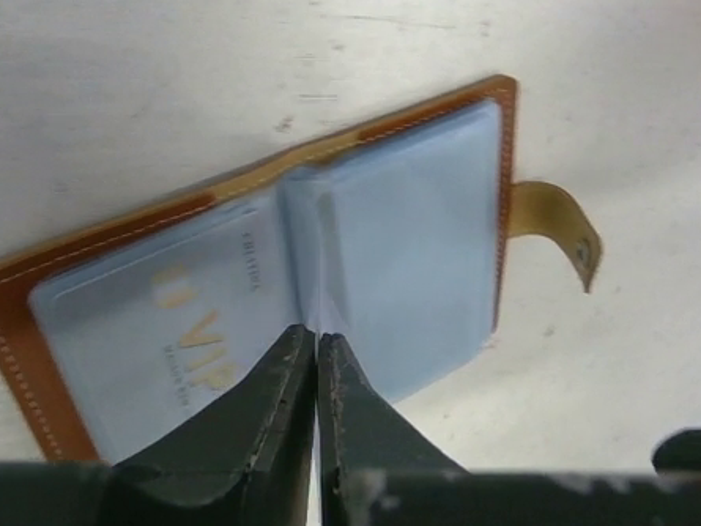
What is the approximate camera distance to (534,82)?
215 millimetres

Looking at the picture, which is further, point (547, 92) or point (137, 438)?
point (547, 92)

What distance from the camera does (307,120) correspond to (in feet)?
0.569

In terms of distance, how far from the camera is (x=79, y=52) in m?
0.135

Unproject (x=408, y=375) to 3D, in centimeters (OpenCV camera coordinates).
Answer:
(1.9, 3.8, 22.8)

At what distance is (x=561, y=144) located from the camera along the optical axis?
0.780 feet

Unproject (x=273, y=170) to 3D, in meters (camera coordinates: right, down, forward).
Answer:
(-0.020, -0.023, 0.173)

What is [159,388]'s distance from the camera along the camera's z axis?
17.7cm

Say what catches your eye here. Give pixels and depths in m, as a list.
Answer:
- pale credit card (183, 334): 0.174 m

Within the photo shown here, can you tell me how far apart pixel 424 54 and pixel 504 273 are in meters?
0.100

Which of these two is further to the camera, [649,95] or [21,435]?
[649,95]

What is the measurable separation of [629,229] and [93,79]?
231 millimetres

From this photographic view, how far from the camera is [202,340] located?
0.178 m

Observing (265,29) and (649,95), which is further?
(649,95)

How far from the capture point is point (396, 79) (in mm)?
184

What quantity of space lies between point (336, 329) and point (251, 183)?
5.3cm

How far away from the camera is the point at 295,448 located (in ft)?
0.318

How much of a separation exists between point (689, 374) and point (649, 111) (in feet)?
0.737
